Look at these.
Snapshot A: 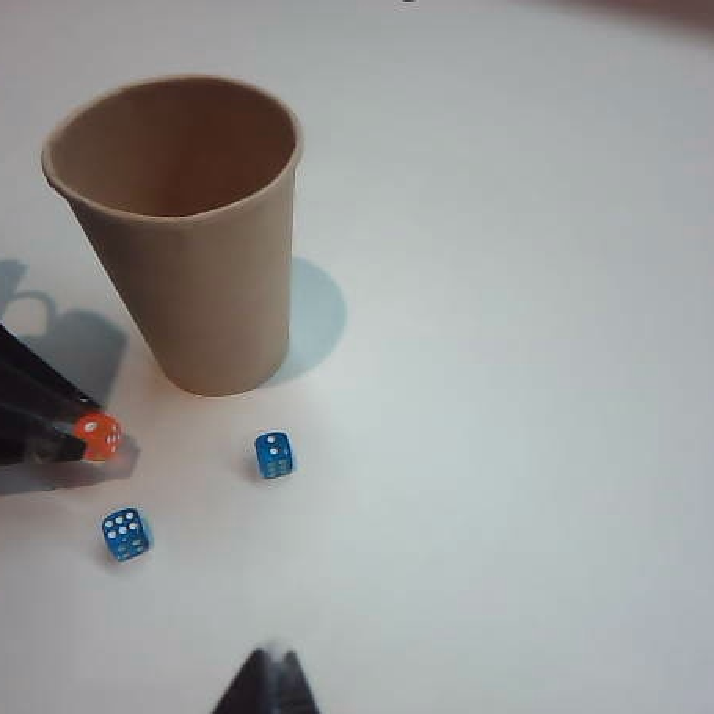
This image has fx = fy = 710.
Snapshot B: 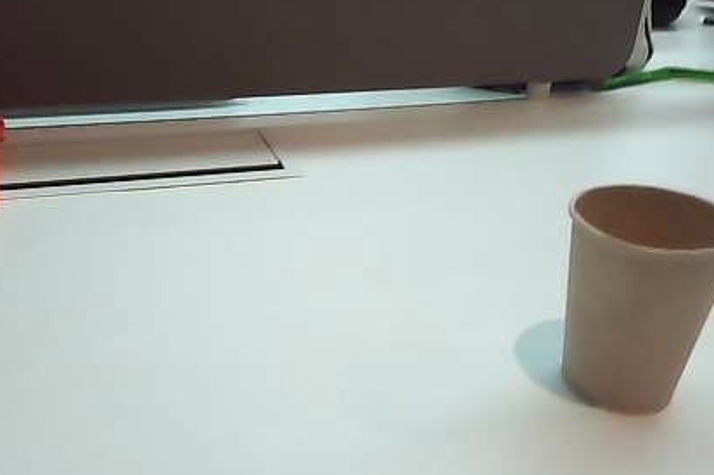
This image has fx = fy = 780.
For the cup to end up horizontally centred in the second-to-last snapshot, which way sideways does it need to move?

right

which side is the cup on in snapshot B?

right

